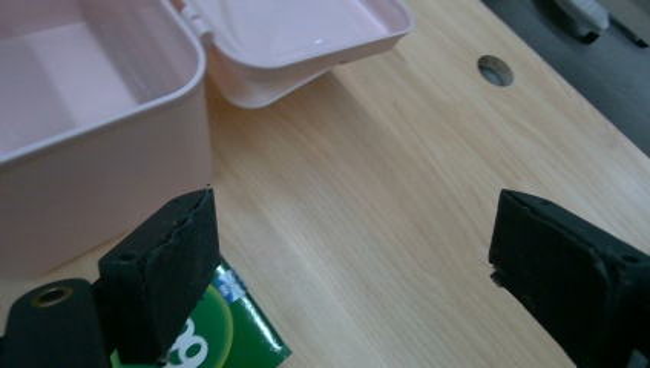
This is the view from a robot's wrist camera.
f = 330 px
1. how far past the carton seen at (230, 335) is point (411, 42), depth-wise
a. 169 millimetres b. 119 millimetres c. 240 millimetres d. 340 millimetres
c
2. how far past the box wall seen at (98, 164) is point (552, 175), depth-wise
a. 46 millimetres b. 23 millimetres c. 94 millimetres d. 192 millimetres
d
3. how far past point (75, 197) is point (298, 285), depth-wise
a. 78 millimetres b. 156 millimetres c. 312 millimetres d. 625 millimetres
a
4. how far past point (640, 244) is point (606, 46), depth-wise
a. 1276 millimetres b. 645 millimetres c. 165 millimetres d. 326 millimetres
a
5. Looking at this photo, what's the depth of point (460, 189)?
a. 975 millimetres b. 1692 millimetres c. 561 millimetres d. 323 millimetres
d
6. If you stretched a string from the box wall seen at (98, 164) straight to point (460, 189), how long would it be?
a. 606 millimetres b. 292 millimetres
b
